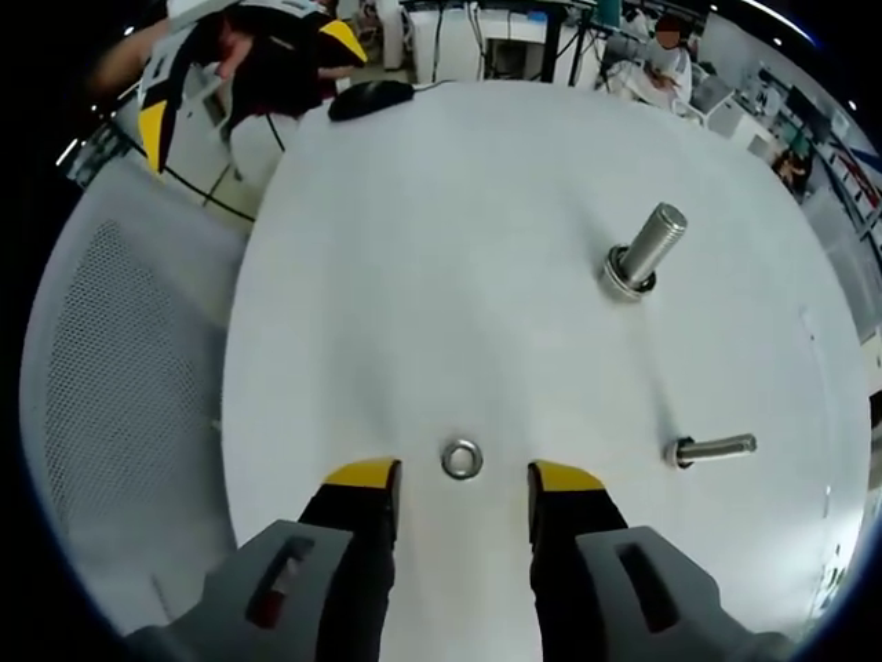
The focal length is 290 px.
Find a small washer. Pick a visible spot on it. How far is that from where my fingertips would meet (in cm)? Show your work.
Where the fingertips would meet: pixel (459, 471), depth ≈ 12.5 cm
Small washer: pixel (460, 455), depth ≈ 12.9 cm
Ahead = object depth − fingertip depth = 12.9 − 12.5 = 0.4 cm
Right of the fingertips ≈ 0.1 cm
Down from the fingertips ≈ -0.7 cm
Straight-line distance = √(ahead² + right² + down²) = √(0.4² + 0.1² + (-0.7)²) = 0.8 cm
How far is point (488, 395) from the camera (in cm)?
13.9
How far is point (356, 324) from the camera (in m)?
0.16
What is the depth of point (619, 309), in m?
0.16
